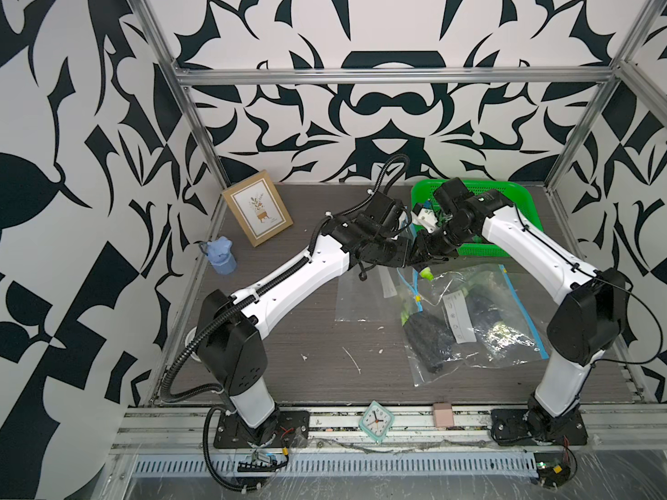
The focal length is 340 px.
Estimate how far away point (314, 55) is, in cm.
91.7
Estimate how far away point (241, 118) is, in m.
1.06
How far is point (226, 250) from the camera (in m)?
0.83
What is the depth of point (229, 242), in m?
0.84
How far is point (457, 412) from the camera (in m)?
0.79
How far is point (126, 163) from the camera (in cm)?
78.5
